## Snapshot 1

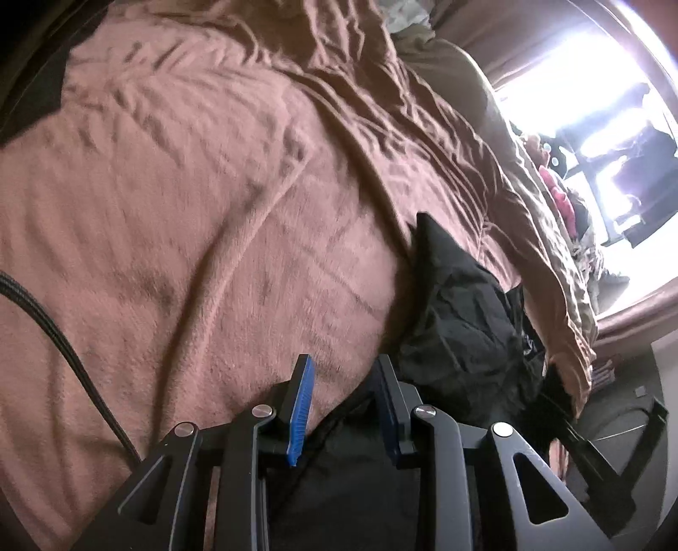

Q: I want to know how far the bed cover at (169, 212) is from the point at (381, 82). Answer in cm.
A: 43.1 cm
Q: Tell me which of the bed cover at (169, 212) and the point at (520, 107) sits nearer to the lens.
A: The bed cover at (169, 212)
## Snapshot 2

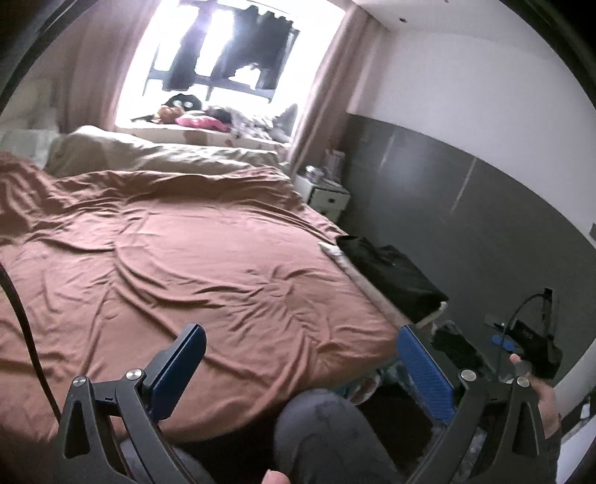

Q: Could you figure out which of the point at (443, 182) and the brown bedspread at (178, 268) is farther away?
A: The point at (443, 182)
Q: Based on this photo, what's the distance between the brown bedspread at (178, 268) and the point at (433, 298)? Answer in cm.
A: 67.9 cm
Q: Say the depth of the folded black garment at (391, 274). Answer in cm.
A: 61.4 cm
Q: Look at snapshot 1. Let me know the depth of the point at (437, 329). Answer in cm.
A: 16.9 cm
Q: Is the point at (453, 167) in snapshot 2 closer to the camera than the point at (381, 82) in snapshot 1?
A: No
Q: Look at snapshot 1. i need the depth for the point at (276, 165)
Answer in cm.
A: 16.7 cm
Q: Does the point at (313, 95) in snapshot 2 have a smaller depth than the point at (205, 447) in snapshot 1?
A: No
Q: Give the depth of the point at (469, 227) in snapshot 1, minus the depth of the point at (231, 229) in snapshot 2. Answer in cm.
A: -37.8 cm
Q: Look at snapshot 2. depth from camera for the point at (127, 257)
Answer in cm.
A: 46.7 cm
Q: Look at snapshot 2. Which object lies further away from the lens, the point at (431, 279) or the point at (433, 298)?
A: The point at (431, 279)
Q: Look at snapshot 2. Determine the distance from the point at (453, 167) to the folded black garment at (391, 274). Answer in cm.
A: 114.0 cm
